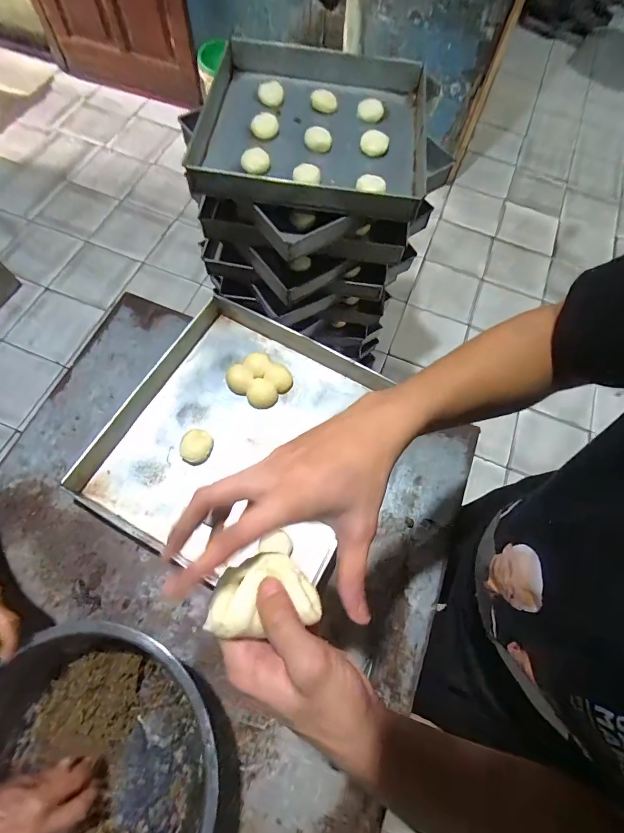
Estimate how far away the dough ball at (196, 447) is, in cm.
72.9
